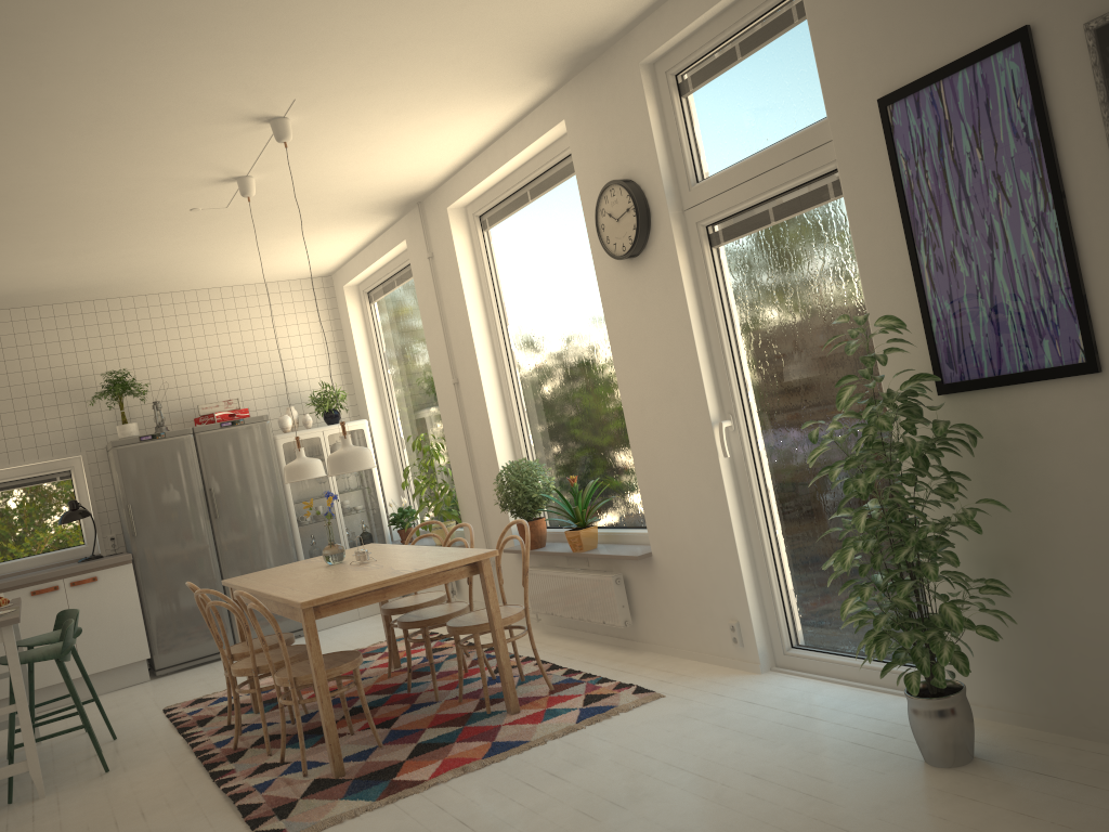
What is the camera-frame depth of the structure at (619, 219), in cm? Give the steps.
Edge pixels: (622, 179), (622, 259)
True size parallel to the image plane ≈ 37.3 cm
Apparent size = 259 - 179 = 80 px
Focal length ≈ 960 px
Distance from the camera = focal length * true size / apparent size = 960 * 37.3 / 80 = 447.6 cm
